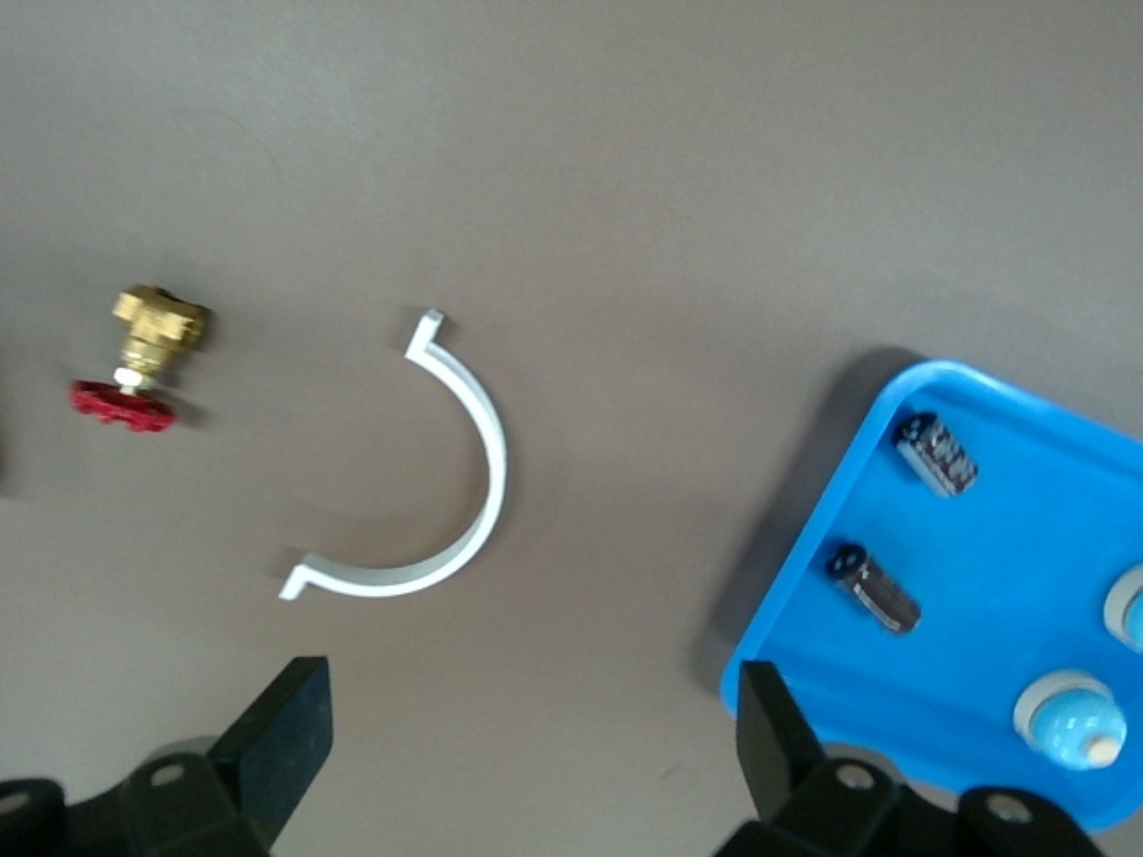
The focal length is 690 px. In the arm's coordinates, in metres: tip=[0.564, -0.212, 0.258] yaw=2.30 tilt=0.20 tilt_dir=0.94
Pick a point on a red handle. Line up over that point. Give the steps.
Red handle: at (113, 406)
Going straight down, the gripper lands at: (540, 417)
Offset right in the image ≈ -0.225 m
Offset up in the image ≈ 0.024 m
Image right, in the arm's axes = (cos(yaw), sin(yaw)) = (cos(2.30), sin(2.30)) = (-0.666, 0.746)
Image up, in the arm's axes = (-sin(yaw), cos(yaw)) = (-0.746, -0.666)
Move = offset right × image right + offset up × image up = -0.225 × (-0.666, 0.746) + 0.024 × (-0.746, -0.666) = (0.132, -0.184) m
Goal = tip + move = (0.564, -0.212) + (0.132, -0.184) = (0.696, -0.396) m
Length of the move = √(0.132² + (-0.184)²) = 0.226 m
Lined up to begin with (within 0.02 m)? 0.226 ≥ 0.02, so no
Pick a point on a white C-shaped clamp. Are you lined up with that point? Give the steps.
White C-shaped clamp: at (343, 579)
Going straight down, the gripper lands at: (540, 417)
Offset right in the image ≈ -0.123 m
Offset up in the image ≈ -0.094 m
Image right, in the arm's axes = (cos(yaw), sin(yaw)) = (cos(2.30), sin(2.30)) = (-0.666, 0.746)
Image up, in the arm's axes = (-sin(yaw), cos(yaw)) = (-0.746, -0.666)
Move = offset right × image right + offset up × image up = -0.123 × (-0.666, 0.746) + (-0.094) × (-0.746, -0.666) = (0.152, -0.029) m
Goal = tip + move = (0.564, -0.212) + (0.152, -0.029) = (0.716, -0.241) m
Length of the move = √(0.152² + (-0.029)²) = 0.155 m
Lined up (within 0.02 m)? 0.155 ≥ 0.02, so no
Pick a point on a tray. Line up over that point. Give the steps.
Tray: at (1009, 563)
Going straight down, the gripper lands at: (540, 417)
Offset right in the image ≈ 0.310 m
Offset up in the image ≈ -0.109 m
Image right, in the arm's axes = (cos(yaw), sin(yaw)) = (cos(2.30), sin(2.30)) = (-0.666, 0.746)
Image up, in the arm's axes = (-sin(yaw), cos(yaw)) = (-0.746, -0.666)
Move = offset right × image right + offset up × image up = 0.310 × (-0.666, 0.746) + (-0.109) × (-0.746, -0.666) = (-0.125, 0.304) m
Goal = tip + move = (0.564, -0.212) + (-0.125, 0.304) = (0.439, 0.092) m
Length of the move = √((-0.125)² + 0.304²) = 0.329 m
Lined up to begin with (within 0.02 m)? 0.329 ≥ 0.02, so no
